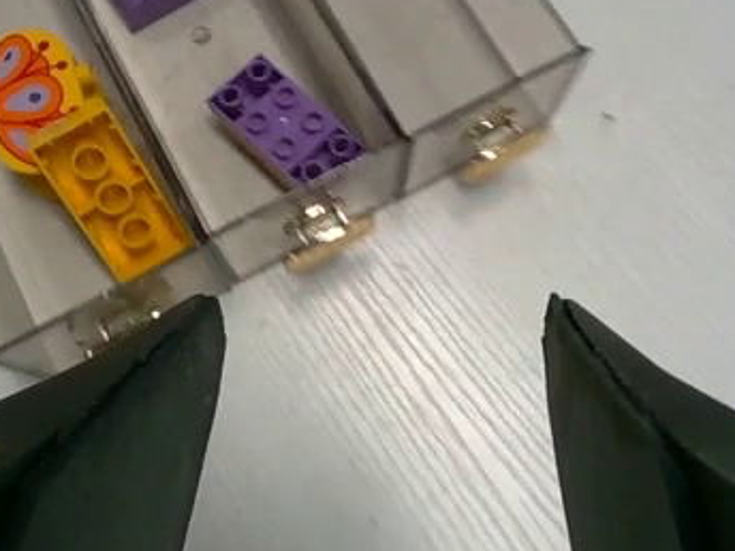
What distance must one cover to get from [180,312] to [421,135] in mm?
175

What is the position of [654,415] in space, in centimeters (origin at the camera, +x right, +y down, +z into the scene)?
(3.2, 1.6, 9.2)

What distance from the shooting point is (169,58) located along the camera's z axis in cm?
37.4

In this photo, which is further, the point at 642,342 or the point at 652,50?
the point at 652,50

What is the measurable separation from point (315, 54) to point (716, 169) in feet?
0.620

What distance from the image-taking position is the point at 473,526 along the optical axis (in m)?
0.329

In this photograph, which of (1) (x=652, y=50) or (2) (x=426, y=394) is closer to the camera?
(2) (x=426, y=394)

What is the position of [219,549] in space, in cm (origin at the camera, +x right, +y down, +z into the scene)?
(-5.6, 10.4, 32.7)

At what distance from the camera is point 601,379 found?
0.108 m

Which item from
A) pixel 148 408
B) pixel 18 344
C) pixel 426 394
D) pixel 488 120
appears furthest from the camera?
pixel 426 394

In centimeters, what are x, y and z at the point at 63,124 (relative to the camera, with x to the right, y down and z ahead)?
(-11.0, -5.5, 30.7)

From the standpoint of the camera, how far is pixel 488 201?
36.1cm

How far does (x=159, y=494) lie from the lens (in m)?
0.122

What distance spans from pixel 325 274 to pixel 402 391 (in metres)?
0.058

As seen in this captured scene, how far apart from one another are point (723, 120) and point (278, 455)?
0.246 m

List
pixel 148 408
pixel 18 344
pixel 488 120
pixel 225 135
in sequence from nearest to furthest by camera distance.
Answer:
pixel 148 408, pixel 18 344, pixel 488 120, pixel 225 135

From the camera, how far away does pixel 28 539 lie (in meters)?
0.082

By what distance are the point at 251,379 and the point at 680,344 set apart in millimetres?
179

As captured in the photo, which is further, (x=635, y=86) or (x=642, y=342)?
(x=635, y=86)

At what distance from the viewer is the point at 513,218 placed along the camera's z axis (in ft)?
1.180

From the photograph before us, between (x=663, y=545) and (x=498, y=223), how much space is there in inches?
11.15

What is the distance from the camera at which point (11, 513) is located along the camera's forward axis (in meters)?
0.079

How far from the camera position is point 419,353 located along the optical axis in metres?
0.345
